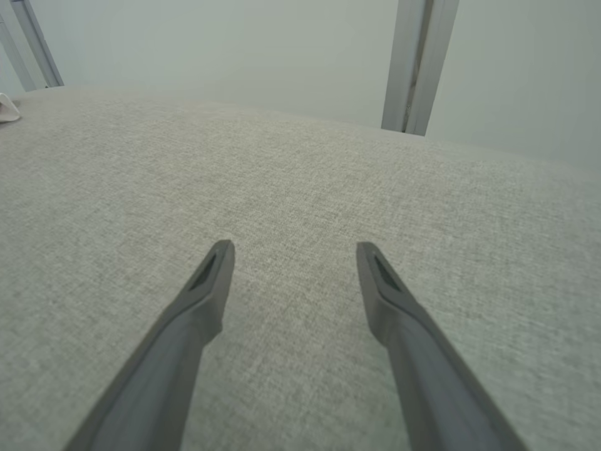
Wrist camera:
Prompt: Distance of the spot at [320, 188] from the lens? No need to be exact.
Response: 166 mm

Prompt: Between the spot at [339, 155] and the spot at [431, 235], which is nearer the lens?
Response: The spot at [431, 235]

Prompt: Quick check: how far is the spot at [441, 150] from the spot at [320, 188]? No need to be exact.
Response: 107 mm

Prompt: Depth estimate for the spot at [349, 393], please. No need to be exact.
Response: 86 mm

Prompt: Depth of the spot at [441, 150] from the viewer? No need to be exact.
Response: 219 mm

Prompt: Can you see whether the spot at [88, 373] or the spot at [192, 215] is farther from the camera?
Response: The spot at [192, 215]

